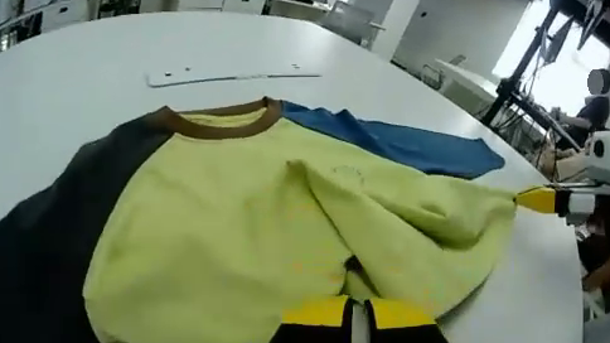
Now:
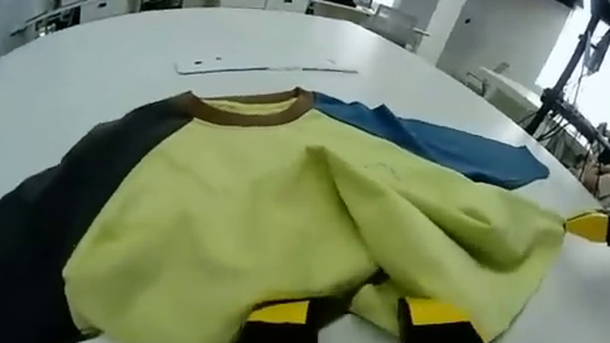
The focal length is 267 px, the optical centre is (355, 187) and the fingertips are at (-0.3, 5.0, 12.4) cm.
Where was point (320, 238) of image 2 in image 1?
[306, 241]
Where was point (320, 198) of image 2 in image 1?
[300, 204]
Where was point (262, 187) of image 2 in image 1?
[247, 197]
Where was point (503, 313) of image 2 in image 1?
[463, 287]
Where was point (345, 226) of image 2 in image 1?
[324, 226]
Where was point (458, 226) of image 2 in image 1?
[421, 220]
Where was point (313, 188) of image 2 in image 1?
[293, 195]
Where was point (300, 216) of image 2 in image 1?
[285, 221]
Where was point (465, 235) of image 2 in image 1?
[428, 226]
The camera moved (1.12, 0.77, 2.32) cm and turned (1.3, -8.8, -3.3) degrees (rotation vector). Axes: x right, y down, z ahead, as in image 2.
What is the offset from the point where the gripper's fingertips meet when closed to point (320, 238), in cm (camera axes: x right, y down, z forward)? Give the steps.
Match in image 1: (306, 241)
Lens distortion: small
Without the rotation = (306, 241) rotated by (-1.3, 8.8, 3.3) degrees = (344, 245)
Disparity in x = 344 - 320 = 24 px
Pixels from centre = 344 - 355 = -11 px
Depth = (focal length · move right - pixels from centre · move ahead) / disparity = (267 · 1.12 - (-11) · 2.32) / 24 = (299.04 - (-25.52)) / 24 = 324.56 / 24 = 13.5 cm
Right of the camera = (x - centre x) · depth / focal length = (320 - 355) · 13.5 / 267 = -1.8 cm
Down from the camera = (y - centre y) · depth / focal length = (238 - 187) · 13.5 / 267 = 2.6 cm
Offset = (right, down, depth) - fingertips = (-1.8, 2.6, 13.5) - (-0.3, 5.0, 12.4) = (-1.5, -2.4, 1.1) cm
If I closed now, would that point be between the fingertips? no
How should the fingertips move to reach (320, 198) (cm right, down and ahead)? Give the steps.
Match in image 1: (300, 204)
Lens distortion: small
Without the rotation = (300, 204) rotated by (-1.3, 8.8, 3.3) degrees = (341, 208)
Disparity in x = 341 - 320 = 21 px
Pixels from centre = 341 - 355 = -14 px
Depth = (focal length · move right - pixels from centre · move ahead) / disparity = (267 · 1.12 - (-14) · 2.32) / 21 = (299.04 - (-32.48)) / 21 = 331.52 / 21 = 15.8 cm
Right of the camera = (x - centre x) · depth / focal length = (320 - 355) · 15.8 / 267 = -2.1 cm
Down from the camera = (y - centre y) · depth / focal length = (198 - 187) · 15.8 / 267 = 0.7 cm
Offset = (right, down, depth) - fingertips = (-2.1, 0.7, 15.8) - (-0.3, 5.0, 12.4) = (-1.8, -4.3, 3.4) cm
If I closed now, would that point be between the fingertips? no
